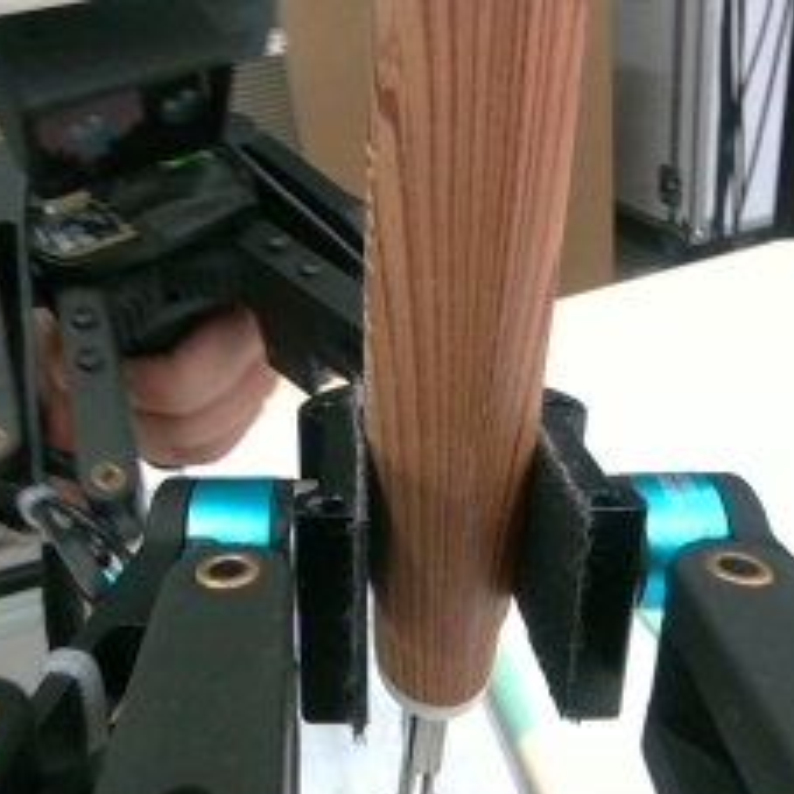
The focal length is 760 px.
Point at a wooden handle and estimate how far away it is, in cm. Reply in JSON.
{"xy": [477, 61], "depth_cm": 6.5}
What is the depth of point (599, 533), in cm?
7.2
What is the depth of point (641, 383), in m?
0.471
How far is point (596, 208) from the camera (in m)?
1.894
